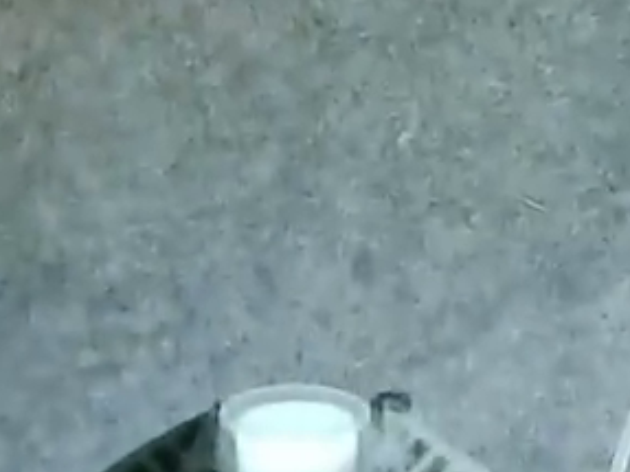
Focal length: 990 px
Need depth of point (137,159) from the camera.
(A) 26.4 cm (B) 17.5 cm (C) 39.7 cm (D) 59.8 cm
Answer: (A)
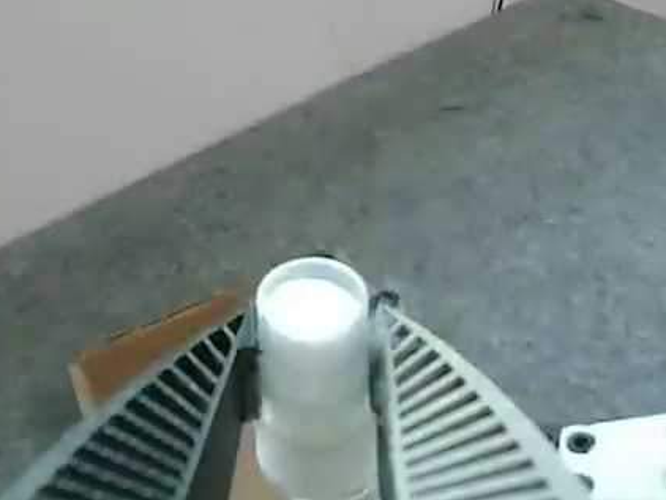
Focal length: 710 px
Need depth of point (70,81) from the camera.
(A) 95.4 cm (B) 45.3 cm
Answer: (B)
